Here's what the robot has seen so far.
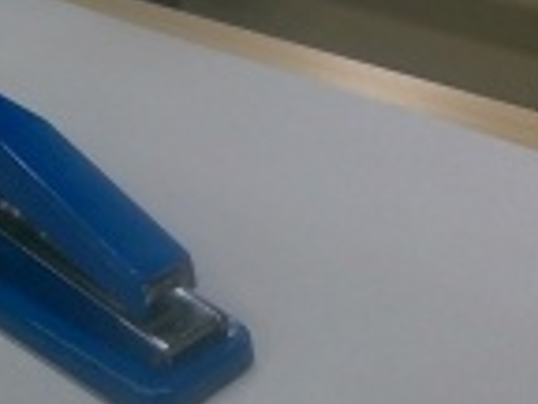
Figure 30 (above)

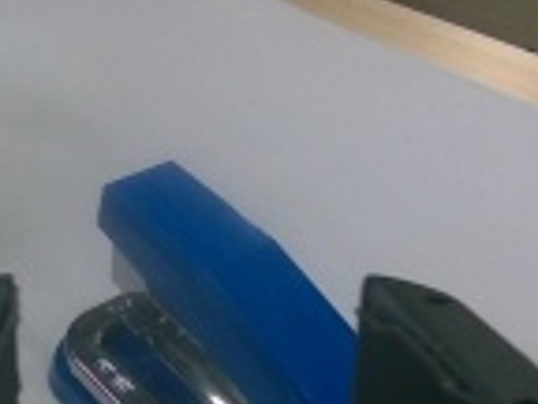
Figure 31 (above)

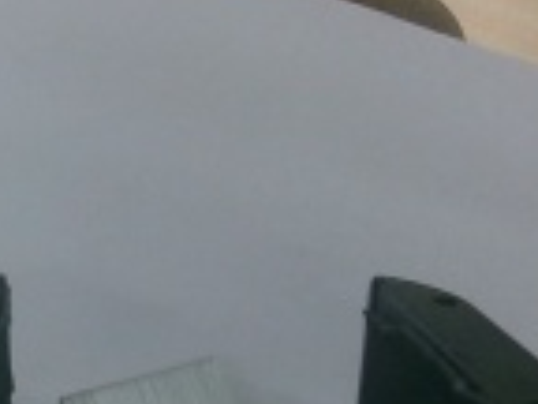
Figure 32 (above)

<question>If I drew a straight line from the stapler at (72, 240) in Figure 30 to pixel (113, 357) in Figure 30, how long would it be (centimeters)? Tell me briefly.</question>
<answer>3.8 cm</answer>
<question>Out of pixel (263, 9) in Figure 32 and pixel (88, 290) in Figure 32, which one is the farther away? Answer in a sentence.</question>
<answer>Pixel (263, 9) in Figure 32 is the farther one.</answer>
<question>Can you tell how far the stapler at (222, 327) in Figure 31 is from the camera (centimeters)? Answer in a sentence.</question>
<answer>The camera is 17.7 cm from the stapler at (222, 327) in Figure 31.</answer>
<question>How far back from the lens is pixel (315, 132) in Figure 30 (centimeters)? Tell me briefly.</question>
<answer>About 41.5 cm from the camera.</answer>
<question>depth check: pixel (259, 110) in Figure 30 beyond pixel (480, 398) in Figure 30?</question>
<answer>Yes.</answer>
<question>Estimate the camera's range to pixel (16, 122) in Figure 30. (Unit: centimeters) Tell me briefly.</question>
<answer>Around 26.6 cm.</answer>
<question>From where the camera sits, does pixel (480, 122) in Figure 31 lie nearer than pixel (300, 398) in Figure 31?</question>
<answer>No.</answer>
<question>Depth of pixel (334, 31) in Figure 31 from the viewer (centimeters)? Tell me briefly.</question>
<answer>Approximately 44.1 cm.</answer>
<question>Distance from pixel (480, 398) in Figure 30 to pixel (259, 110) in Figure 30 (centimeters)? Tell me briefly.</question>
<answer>21.6 cm or so.</answer>
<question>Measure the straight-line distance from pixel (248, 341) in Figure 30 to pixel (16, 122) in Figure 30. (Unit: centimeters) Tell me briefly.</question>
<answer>About 10.6 cm.</answer>
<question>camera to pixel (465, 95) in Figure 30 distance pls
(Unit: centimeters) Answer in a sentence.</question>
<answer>I'd estimate 53.2 cm.</answer>
